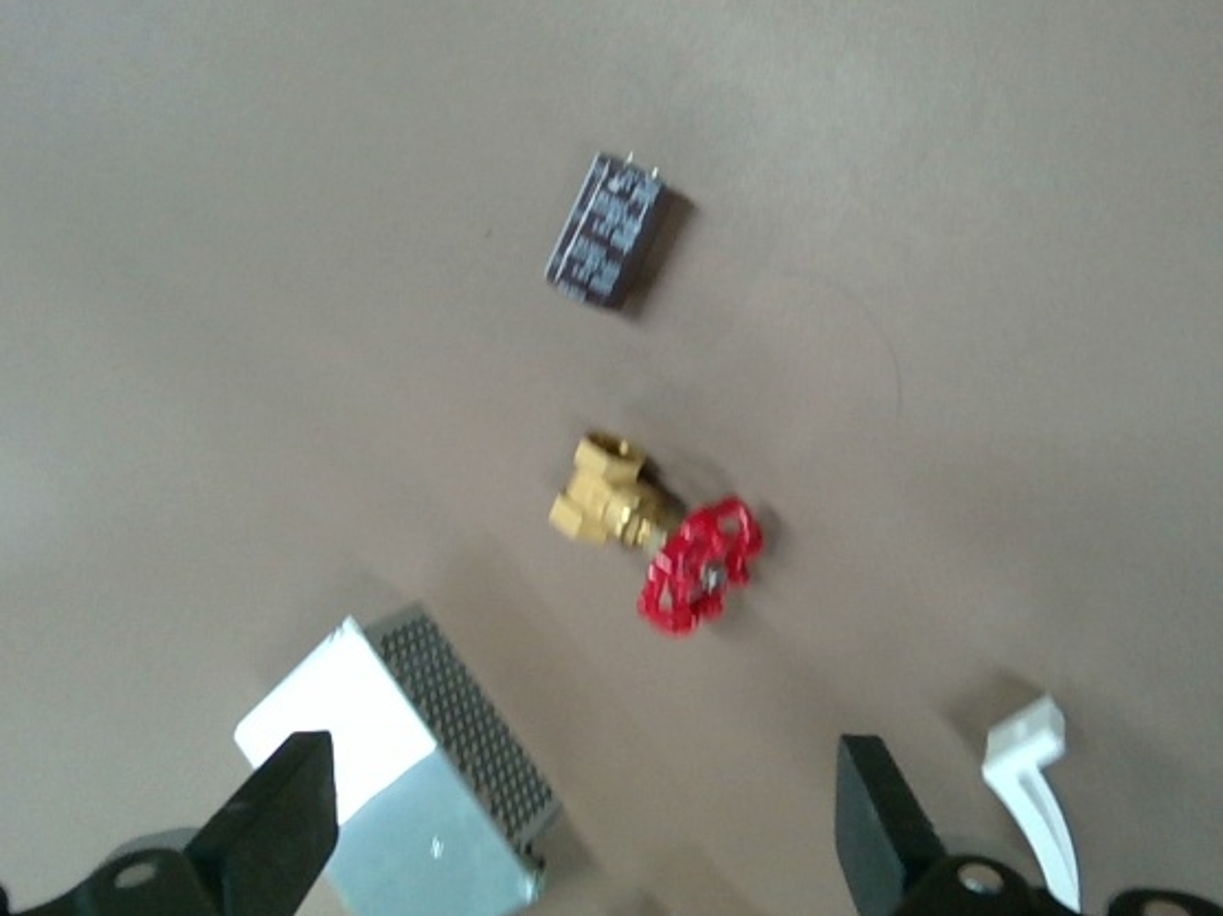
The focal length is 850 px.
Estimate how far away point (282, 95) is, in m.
0.355
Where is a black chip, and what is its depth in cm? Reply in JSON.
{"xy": [607, 229], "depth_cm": 28.0}
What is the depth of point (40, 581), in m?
0.475
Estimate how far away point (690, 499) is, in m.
0.311
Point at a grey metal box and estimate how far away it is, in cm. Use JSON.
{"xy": [424, 789], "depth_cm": 33.4}
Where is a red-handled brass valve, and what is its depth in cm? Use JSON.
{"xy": [666, 539], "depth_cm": 28.5}
